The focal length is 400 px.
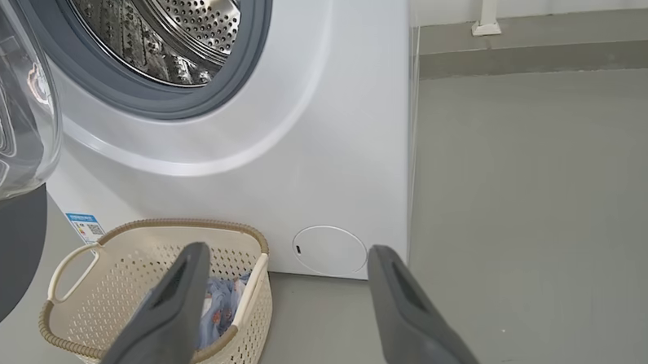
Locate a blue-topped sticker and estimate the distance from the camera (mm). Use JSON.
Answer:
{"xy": [84, 226], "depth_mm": 650}

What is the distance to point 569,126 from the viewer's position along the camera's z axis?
87.2cm

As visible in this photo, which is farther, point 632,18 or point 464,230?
point 632,18

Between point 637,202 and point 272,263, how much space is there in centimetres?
57.9

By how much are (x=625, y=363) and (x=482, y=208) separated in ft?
0.955

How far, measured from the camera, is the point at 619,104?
0.912 metres

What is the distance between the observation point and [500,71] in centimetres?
106.5

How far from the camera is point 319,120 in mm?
432

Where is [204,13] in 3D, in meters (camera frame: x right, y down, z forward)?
(-0.213, -0.299, 0.694)

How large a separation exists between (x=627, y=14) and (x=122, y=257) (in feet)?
4.300

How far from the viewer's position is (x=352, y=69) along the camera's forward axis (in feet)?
1.279

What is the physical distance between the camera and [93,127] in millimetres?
521

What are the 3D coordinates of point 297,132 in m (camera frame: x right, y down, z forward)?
(-0.030, -0.055, 0.446)

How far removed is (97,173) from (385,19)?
1.483 ft

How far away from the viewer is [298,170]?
18.89 inches

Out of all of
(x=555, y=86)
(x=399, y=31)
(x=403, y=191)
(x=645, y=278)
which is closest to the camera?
(x=399, y=31)

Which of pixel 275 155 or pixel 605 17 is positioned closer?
pixel 275 155

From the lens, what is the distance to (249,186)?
51.1 centimetres
